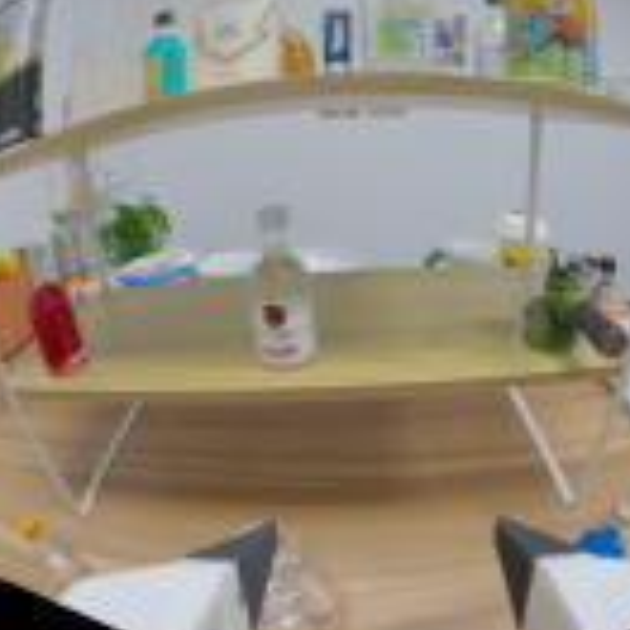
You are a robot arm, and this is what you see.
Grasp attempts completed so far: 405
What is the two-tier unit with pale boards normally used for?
Holding or displaying items

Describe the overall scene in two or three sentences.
A two-level shelf with pale boards stands on a wooden surface in front of a light wall. Bottles, packages and other small items sit on and around it, with a green plant behind. The tips of a gripper reach in from the bottom of the view.

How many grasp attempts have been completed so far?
So far, 405 grasp attempts have been completed.

What's the depth of the shelf bottle at pixel (279, 293) in this frame? Reply in plain English.
The image puts the shelf bottle at pixel (279, 293) at a depth of 238 millimeters.

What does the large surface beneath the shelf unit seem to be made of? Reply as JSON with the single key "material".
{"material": "wood"}

